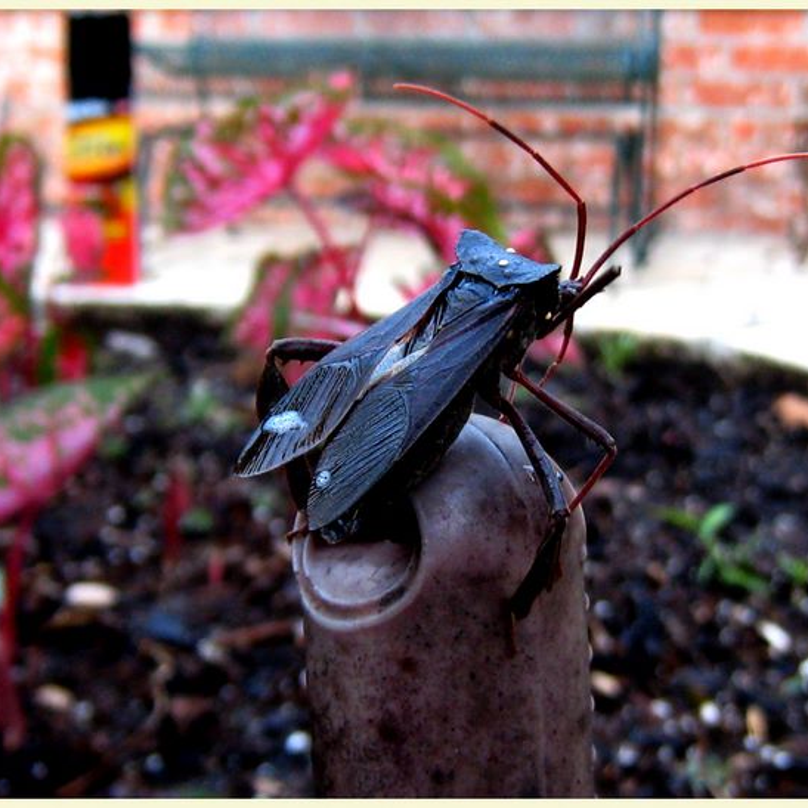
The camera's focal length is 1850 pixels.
(1) Measure the width of the black can cap @ (99, 55) from the image. (in meters) Just the number.
Solution: 0.07
(2) Of the red brick @ (749, 22) and the black can cap @ (99, 55), which one is farther from the camera?
Solution: red brick
